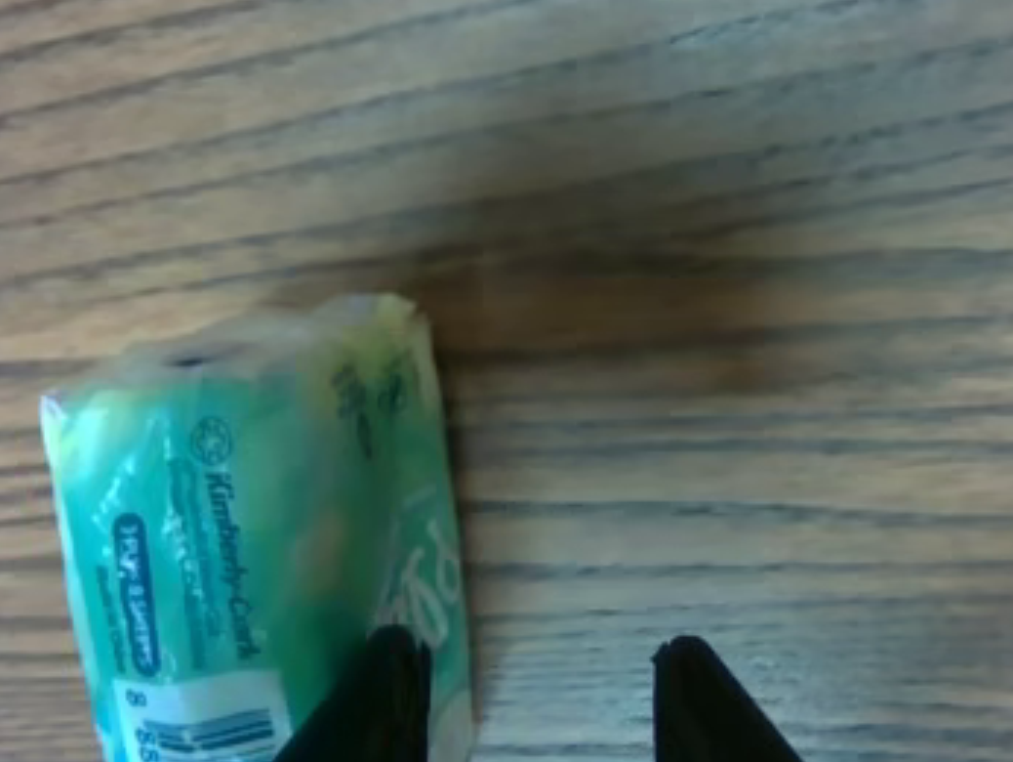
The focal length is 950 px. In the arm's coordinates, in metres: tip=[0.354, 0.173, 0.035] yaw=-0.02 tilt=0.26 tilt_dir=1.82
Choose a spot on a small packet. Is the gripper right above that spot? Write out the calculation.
Small packet: at (241, 441)
Going straight down, the gripper lands at: (589, 523)
Error right in the image ≈ -0.028 m
Error up in the image ≈ 0.027 m
Image right, in the arm's axes = (cos(yaw), sin(yaw)) = (cos(-0.02), sin(-0.02)) = (1.000, -0.020)
Image up, in the arm's axes = (-sin(yaw), cos(yaw)) = (0.020, 1.000)
Move = error right · image right + error up · image up = -0.028 · (1.000, -0.020) + 0.027 · (0.020, 1.000) = (-0.027, 0.028) m
New position = tip + move = (0.354, 0.173) + (-0.027, 0.028) = (0.327, 0.201) m
Distance to move = √((-0.027)² + 0.028²) = 0.039 m
Lined up (within 0.02 m)? 0.039 ≥ 0.02, so no
